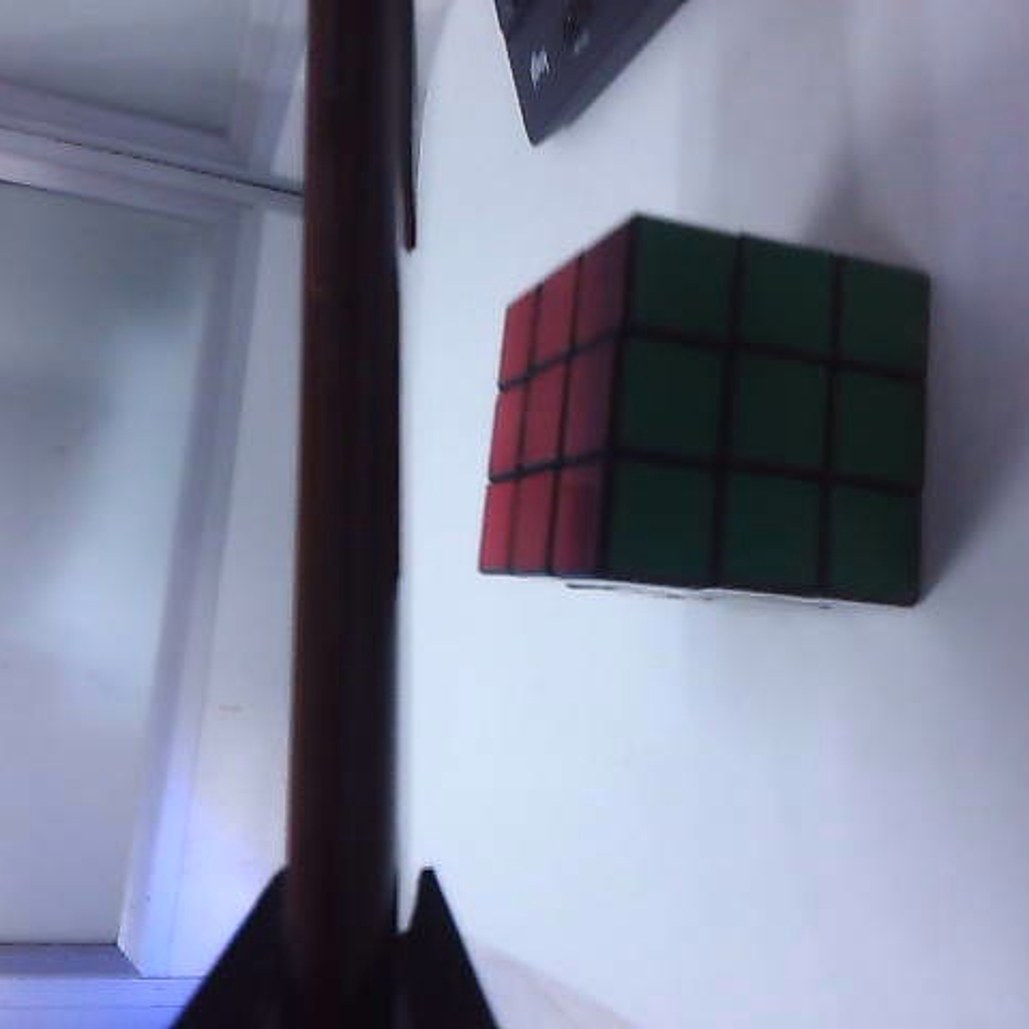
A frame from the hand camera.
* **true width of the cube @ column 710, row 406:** 3 inches
